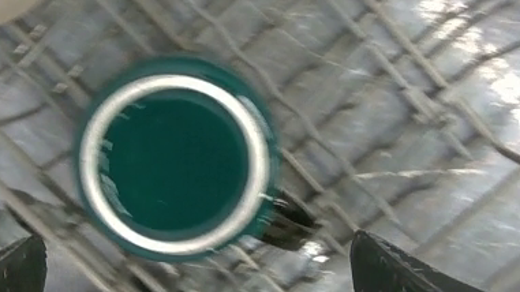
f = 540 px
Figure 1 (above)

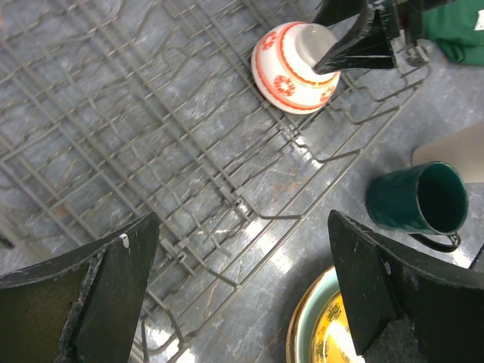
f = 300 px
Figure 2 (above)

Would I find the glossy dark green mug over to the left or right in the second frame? Right
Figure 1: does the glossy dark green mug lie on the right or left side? Left
